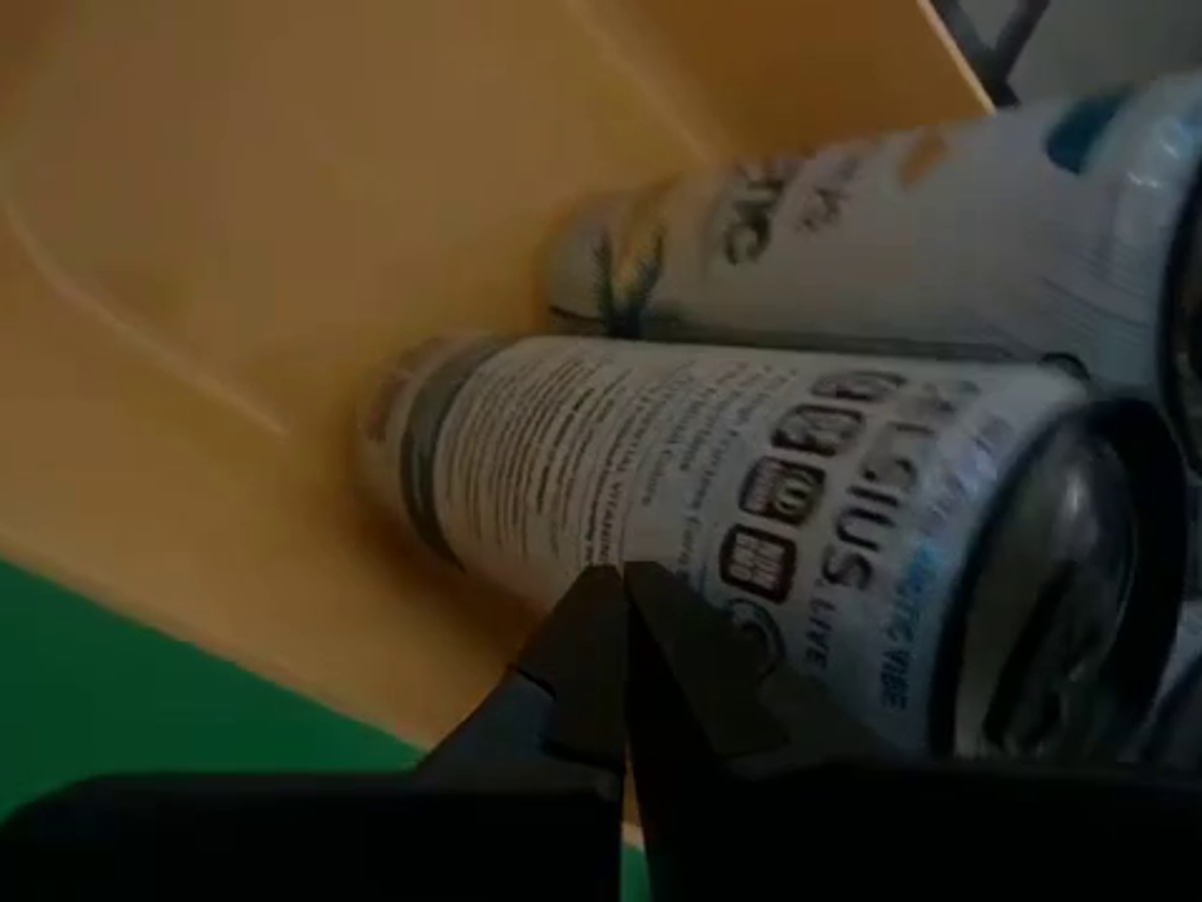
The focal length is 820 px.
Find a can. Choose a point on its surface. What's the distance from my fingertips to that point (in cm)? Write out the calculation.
Where the fingertips would meet: pixel (602, 597), depth: about 10.9 cm
Can: pixel (892, 502), depth: about 9.1 cm
Forward = object depth - fingertip depth = 9.1 - 10.9 = -1.8 cm
Right of the fingertips: about 3.1 cm
Down from the fingertips: about -1.4 cm
Straight-line distance = sqrt(forward^2 + right^2 + down^2) = sqrt((-1.8)^2 + 3.1^2 + (-1.4)^2) = 3.8 cm
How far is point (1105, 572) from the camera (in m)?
0.096
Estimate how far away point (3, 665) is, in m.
0.186
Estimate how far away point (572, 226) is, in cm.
22.5
